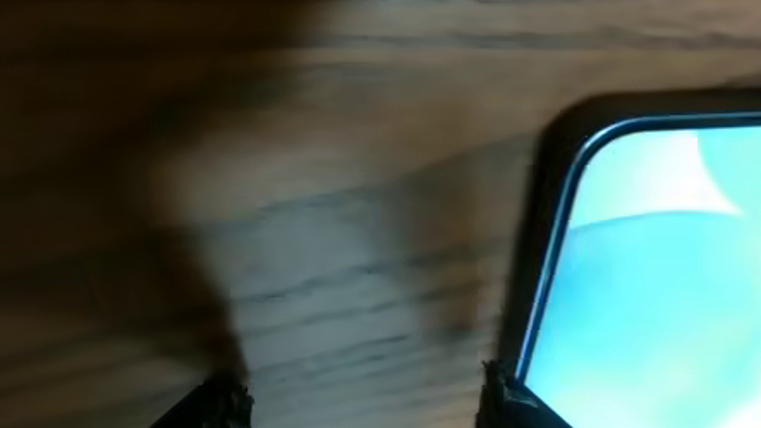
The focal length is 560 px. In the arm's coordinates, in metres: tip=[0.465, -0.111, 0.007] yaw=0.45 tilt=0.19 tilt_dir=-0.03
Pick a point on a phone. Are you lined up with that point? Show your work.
Phone: pixel (717, 258)
Where the gripper would land: (355, 358)
Gap right in the image ≈ 0.062 m
Gap up in the image ≈ 0.021 m
Image right, in the arm's axes = (cos(yaw), sin(yaw)) = (cos(0.45), sin(0.45)) = (0.900, 0.435)
Image up, in the arm's axes = (-sin(yaw), cos(yaw)) = (-0.435, 0.900)
Move = gap right · image right + gap up · image up = 0.062 · (0.900, 0.435) + 0.021 · (-0.435, 0.900) = (0.047, 0.046) m
Goal = tip + move = (0.465, -0.111) + (0.047, 0.046) = (0.512, -0.065) m
Length of the move = √(0.047² + 0.046²) = 0.066 m
Lined up (within 0.02 m)? 0.066 ≥ 0.02, so no
